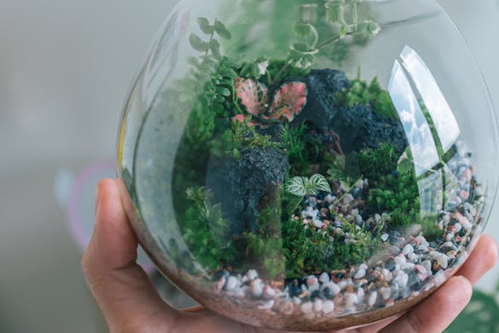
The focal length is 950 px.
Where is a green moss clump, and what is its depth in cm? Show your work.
Location: (323, 248)
Opposite edges: (284, 250), (378, 244)
Size in the image = √((378 − 284)² + (250 − 244)²) = 94 px
True size ≈ 3.4 cm
Depth = focal length × true size / size in the image = 950 × 3.4 / 94 = 34.4 cm
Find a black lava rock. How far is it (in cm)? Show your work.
Location: (246, 184)
Opposite edges: (224, 215), (273, 148)
Size in the image = √((273 − 224)² + (215 − 148)²) = 83 px
True size ≈ 3.0 cm
Depth = focal length × true size / size in the image = 950 × 3.0 / 83 = 34.3 cm
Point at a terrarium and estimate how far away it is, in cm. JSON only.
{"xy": [309, 114], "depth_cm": 35.1}
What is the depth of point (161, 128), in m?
0.364
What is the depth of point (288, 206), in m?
0.344
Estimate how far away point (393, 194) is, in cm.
35.4
